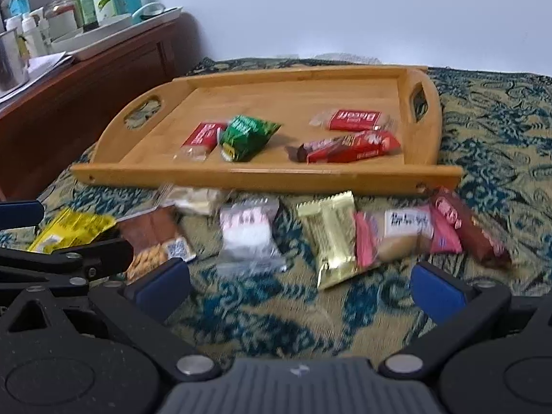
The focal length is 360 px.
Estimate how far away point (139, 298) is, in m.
0.09
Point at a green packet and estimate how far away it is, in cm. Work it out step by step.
Location: (245, 136)
Edges: (229, 123), (261, 149)
Apparent size = √((261 − 229)² + (149 − 123)²) = 41 px
Actual size ≈ 3.9 cm
Distance from the camera = focal length × actual size / apparent size = 360 × 3.9 / 41 = 34.2 cm
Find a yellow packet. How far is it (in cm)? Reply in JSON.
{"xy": [71, 228], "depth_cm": 26.9}
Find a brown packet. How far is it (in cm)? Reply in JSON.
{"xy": [491, 254], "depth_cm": 19.0}
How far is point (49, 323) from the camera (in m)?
0.06
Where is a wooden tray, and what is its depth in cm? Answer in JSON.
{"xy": [223, 99], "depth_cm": 46.1}
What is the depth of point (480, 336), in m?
0.07
